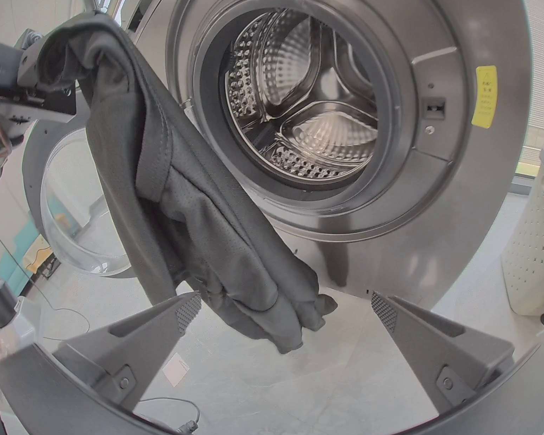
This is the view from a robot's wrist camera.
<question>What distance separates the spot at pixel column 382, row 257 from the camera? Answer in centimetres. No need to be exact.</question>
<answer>Approximately 29 centimetres.</answer>
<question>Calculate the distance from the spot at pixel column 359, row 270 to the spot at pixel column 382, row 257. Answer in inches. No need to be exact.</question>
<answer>Approximately 3 inches.</answer>
